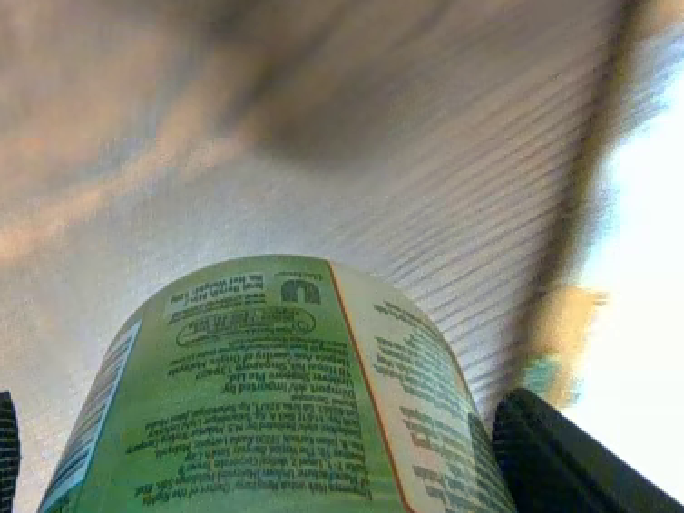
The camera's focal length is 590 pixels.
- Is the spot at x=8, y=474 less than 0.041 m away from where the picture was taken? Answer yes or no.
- no
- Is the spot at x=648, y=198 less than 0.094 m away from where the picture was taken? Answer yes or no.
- no
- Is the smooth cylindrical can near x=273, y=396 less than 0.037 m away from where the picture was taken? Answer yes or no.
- no
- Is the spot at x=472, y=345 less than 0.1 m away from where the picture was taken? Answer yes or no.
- no
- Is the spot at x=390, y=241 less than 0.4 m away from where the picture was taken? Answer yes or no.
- yes
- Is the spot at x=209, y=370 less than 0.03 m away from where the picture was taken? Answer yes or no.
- no
